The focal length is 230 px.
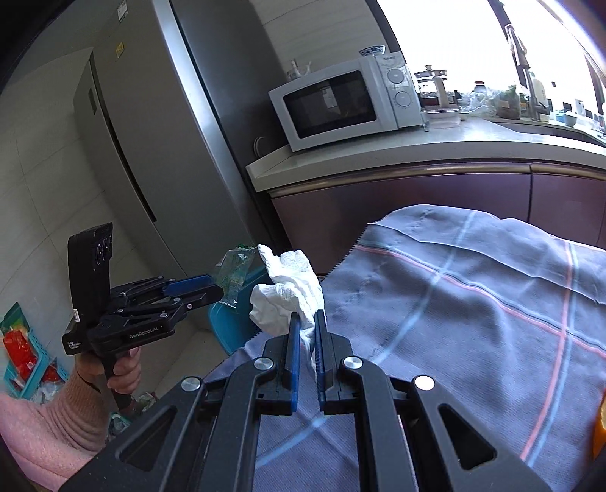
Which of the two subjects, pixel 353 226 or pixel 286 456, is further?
pixel 353 226

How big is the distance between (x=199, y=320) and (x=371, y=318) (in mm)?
1489

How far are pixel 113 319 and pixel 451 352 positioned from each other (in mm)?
292

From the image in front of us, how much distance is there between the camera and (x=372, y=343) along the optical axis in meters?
0.20

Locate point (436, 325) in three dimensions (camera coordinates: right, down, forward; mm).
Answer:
(123, 59, 185)

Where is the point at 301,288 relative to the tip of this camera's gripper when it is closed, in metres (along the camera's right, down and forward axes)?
(-0.003, -0.021, 0.002)

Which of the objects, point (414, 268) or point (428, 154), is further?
point (428, 154)

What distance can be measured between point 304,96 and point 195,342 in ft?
5.39

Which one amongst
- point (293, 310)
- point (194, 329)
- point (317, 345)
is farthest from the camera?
point (194, 329)

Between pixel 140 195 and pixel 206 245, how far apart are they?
1.399 feet

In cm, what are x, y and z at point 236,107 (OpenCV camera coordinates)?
(-21.4, -48.5, 59.4)

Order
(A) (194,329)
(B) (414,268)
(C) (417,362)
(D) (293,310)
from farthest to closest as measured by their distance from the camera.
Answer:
1. (A) (194,329)
2. (B) (414,268)
3. (C) (417,362)
4. (D) (293,310)

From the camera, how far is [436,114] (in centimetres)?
53.0

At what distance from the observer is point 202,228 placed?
73.7 cm

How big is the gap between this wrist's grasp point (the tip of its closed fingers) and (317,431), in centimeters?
10.2

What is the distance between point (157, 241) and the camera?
3.106 feet

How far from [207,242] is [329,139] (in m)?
0.54

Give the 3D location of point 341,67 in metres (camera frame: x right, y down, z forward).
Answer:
(0.106, -0.559, 0.491)

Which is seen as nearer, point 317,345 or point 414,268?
point 317,345

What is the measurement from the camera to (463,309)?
0.592 ft

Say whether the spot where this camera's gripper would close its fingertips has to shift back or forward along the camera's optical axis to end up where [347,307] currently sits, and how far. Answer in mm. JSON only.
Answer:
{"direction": "forward", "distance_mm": 113}

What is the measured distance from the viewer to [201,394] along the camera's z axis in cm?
6.2

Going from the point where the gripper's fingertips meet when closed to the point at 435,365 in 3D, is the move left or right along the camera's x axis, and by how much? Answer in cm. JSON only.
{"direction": "right", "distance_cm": 10.8}

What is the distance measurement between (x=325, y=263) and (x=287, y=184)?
0.28 meters

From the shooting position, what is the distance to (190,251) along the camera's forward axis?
872 millimetres

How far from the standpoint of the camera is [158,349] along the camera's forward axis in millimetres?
1298

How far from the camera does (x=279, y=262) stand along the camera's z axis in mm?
151
